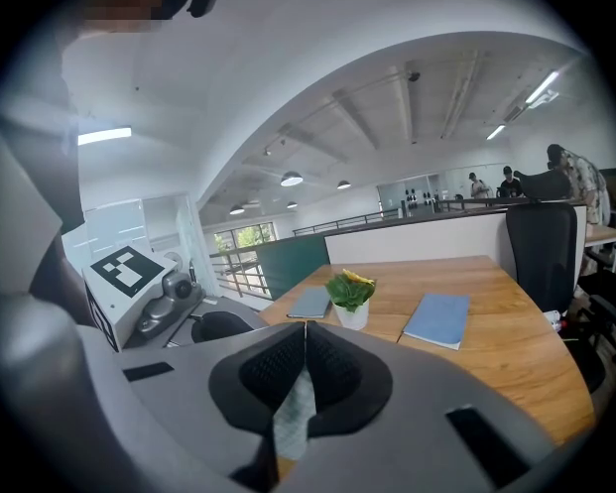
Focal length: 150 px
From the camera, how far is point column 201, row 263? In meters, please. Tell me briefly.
Point column 201, row 263 sits 2.723 meters from the camera.
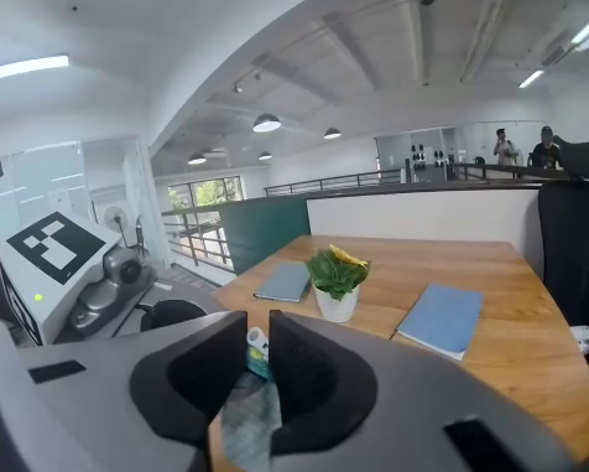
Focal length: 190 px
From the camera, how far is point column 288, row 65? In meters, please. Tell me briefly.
Point column 288, row 65 sits 2.719 meters from the camera.
